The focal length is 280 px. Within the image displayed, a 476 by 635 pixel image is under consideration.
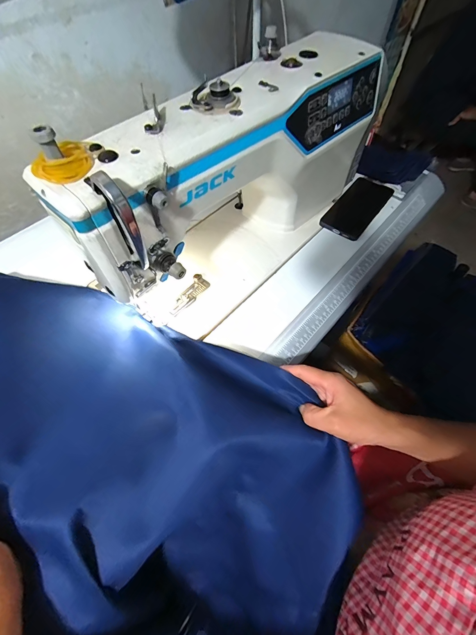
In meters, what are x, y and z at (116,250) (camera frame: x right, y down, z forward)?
(-0.117, -0.064, 0.273)

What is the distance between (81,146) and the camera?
24.8 centimetres

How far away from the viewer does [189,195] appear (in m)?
0.291

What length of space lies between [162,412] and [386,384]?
0.483 m

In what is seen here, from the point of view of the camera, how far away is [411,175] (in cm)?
58.8

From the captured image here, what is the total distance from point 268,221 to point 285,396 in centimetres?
32.3

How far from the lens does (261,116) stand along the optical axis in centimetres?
29.6

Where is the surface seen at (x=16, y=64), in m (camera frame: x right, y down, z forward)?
(-0.377, -0.429, 0.482)

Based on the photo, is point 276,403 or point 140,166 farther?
point 276,403

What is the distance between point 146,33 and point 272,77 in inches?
18.81

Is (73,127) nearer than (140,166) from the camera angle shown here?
No

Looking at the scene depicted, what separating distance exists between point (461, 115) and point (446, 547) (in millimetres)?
1999

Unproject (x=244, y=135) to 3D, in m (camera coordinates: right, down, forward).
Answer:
(0.007, -0.188, 0.293)

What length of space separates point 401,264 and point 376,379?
30.9cm

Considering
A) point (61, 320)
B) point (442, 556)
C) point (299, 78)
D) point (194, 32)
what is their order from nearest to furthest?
point (442, 556) → point (299, 78) → point (61, 320) → point (194, 32)

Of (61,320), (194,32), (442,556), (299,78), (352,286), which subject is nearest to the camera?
(442,556)

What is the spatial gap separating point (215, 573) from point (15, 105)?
830 mm

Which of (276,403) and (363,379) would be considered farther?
(363,379)

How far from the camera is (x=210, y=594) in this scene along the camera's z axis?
0.388 metres

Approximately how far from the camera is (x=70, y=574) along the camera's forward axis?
26.7 cm

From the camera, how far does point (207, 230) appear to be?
51.8 centimetres

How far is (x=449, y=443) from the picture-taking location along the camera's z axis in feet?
0.982

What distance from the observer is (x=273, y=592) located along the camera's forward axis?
342mm
